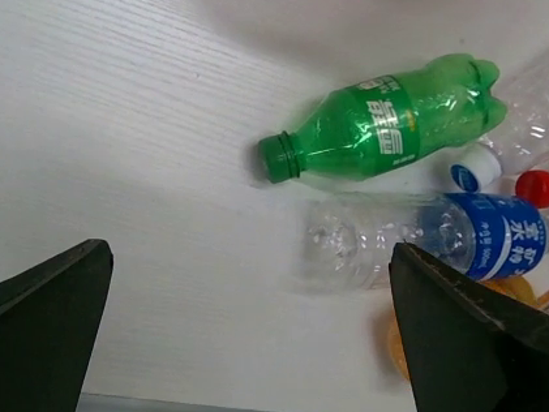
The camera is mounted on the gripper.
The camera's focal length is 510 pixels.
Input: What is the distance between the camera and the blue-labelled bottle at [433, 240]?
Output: The blue-labelled bottle at [433, 240] sits about 367 mm away.
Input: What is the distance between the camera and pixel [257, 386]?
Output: Pixel [257, 386] sits about 359 mm away.
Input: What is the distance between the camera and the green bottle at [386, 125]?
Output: The green bottle at [386, 125] sits about 306 mm away.
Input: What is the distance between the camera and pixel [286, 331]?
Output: Pixel [286, 331] sits about 361 mm away.
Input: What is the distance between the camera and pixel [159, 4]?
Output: Pixel [159, 4] sits about 303 mm away.
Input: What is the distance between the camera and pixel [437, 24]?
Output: Pixel [437, 24] sits about 375 mm away.
